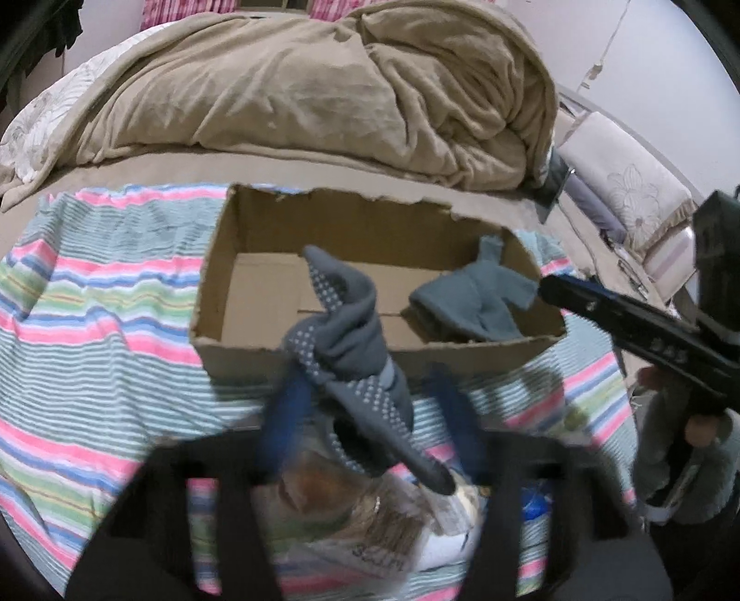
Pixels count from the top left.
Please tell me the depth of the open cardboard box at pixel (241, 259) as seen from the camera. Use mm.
~214 mm
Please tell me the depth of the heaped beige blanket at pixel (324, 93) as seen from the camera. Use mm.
~332 mm
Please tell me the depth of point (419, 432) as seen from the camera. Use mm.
~182 mm
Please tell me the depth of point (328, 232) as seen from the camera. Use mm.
~222 mm
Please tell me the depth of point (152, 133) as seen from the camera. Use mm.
~281 mm
